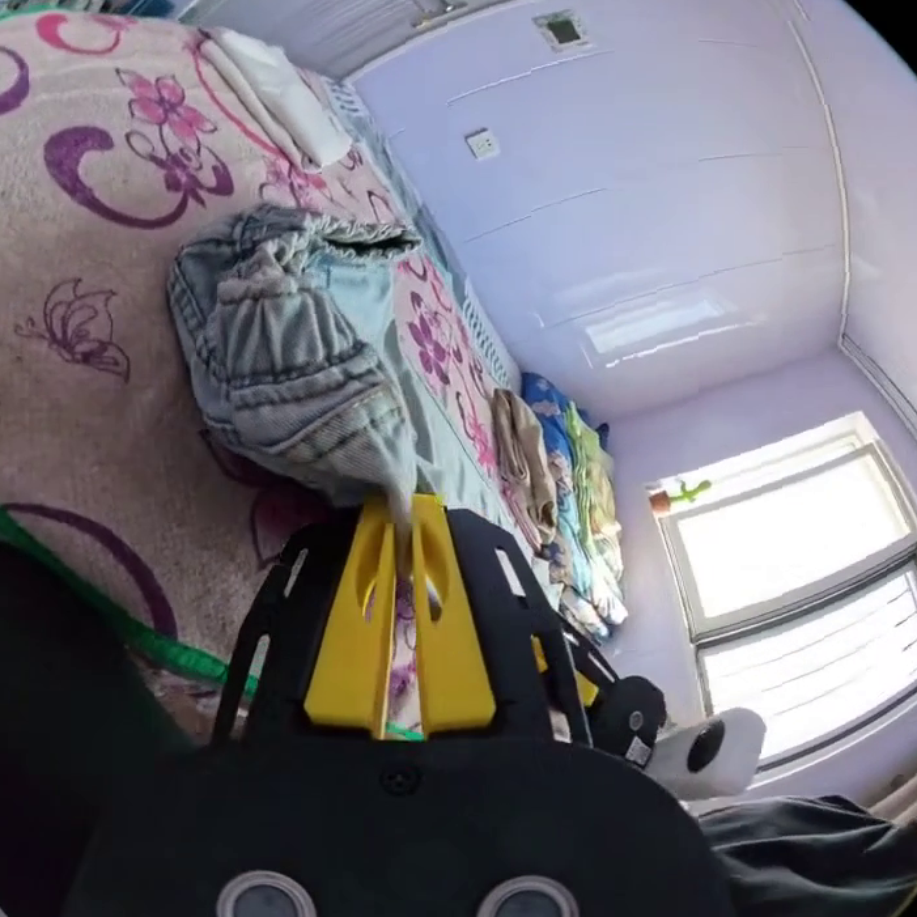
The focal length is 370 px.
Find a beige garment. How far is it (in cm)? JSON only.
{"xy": [521, 449], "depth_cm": 148.3}
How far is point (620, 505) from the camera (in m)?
2.580
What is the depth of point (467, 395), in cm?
128.6
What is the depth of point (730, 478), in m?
2.276
